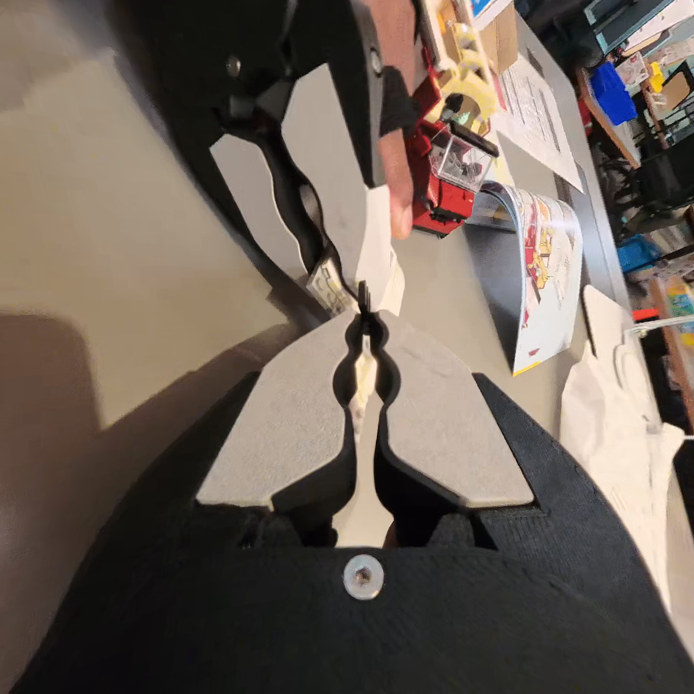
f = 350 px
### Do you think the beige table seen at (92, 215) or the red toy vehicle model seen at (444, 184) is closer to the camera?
the beige table

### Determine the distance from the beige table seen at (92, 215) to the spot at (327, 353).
around 11.4 cm

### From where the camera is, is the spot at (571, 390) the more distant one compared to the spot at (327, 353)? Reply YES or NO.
YES

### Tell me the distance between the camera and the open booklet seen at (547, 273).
around 28.2 cm

